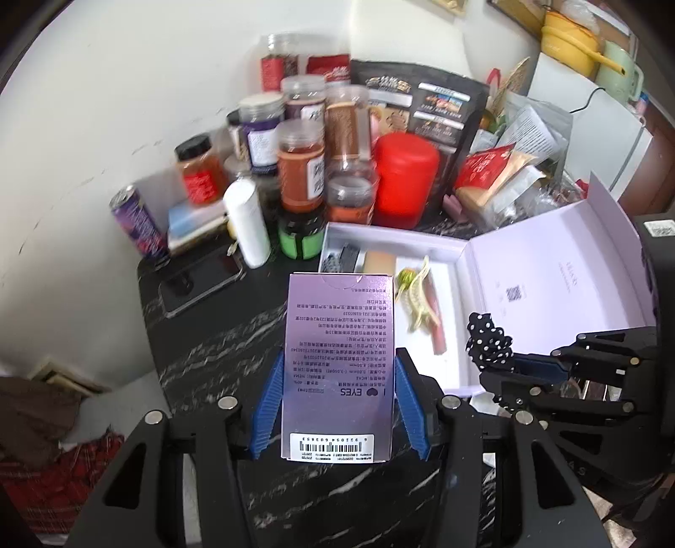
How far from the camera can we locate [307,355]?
0.111 m

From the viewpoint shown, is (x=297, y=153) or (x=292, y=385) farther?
(x=297, y=153)

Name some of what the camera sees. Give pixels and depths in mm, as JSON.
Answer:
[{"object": "carton", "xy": [339, 362], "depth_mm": 110}]

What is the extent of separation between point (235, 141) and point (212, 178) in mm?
69

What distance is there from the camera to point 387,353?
111 millimetres

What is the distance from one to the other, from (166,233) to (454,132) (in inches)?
21.37

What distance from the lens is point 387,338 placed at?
113 millimetres

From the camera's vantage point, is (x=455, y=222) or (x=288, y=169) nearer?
(x=288, y=169)

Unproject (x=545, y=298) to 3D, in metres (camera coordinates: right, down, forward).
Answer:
(0.253, 0.016, 0.238)

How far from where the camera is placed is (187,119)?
28.8 centimetres

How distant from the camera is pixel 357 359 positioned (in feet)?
0.361

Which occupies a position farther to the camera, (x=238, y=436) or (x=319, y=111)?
(x=319, y=111)

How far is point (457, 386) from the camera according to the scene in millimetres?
295

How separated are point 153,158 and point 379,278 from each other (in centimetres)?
40.6

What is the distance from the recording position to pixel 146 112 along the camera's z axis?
235 mm

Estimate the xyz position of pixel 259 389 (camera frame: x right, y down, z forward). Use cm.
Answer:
(-2.8, 3.8, 8.6)

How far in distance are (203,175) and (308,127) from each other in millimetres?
177

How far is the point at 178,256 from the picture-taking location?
0.394 meters
